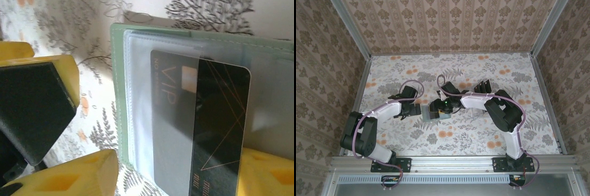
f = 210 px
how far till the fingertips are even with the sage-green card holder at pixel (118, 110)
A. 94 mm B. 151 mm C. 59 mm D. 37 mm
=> C. 59 mm
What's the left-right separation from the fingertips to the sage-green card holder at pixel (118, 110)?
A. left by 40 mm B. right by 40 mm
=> A. left by 40 mm
